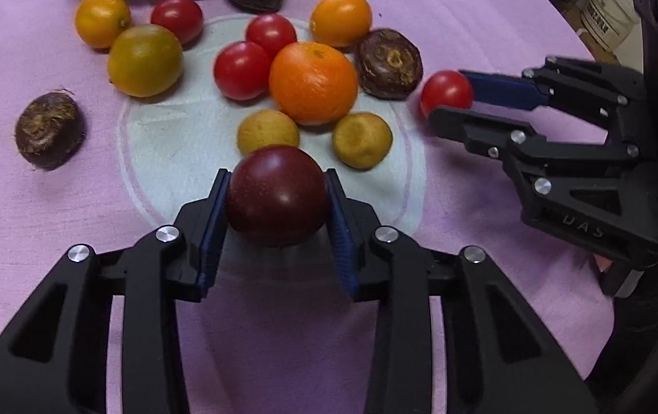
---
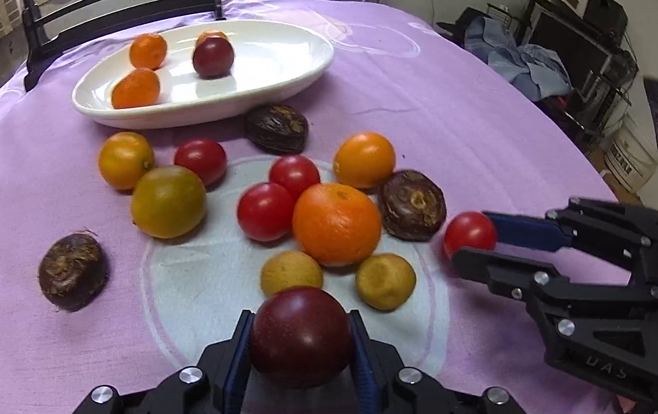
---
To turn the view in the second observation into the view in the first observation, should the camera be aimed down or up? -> down
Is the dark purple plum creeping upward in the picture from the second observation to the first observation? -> yes
